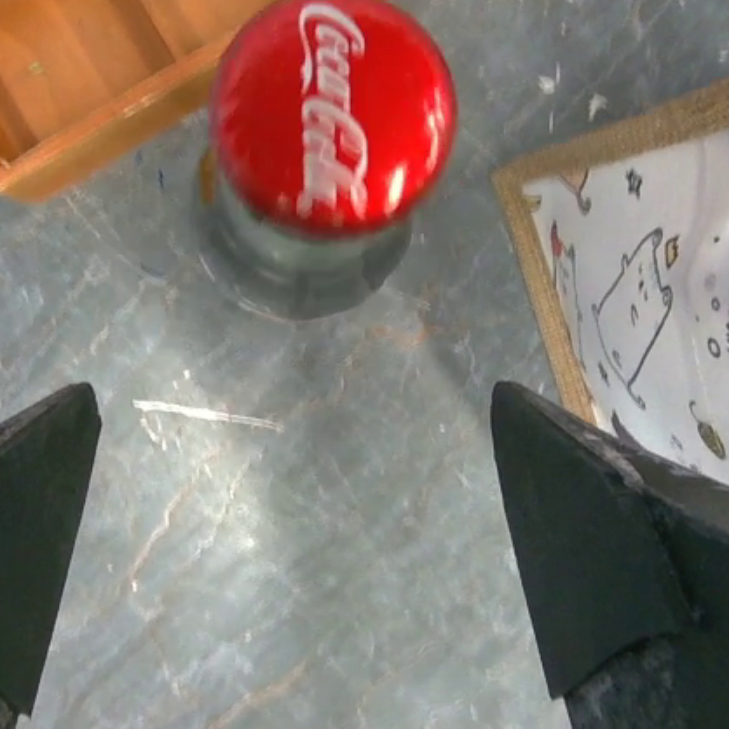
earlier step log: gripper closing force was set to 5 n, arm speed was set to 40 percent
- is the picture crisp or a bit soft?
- a bit soft and grainy
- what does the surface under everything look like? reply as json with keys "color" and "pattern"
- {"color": "grey", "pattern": "marbled"}
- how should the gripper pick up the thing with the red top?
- grip its sides gently, keep it upright
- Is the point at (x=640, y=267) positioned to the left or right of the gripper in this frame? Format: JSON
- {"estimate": "right"}
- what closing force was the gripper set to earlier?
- 5 n
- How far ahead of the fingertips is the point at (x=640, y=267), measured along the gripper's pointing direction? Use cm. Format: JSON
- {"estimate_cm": 6.8}
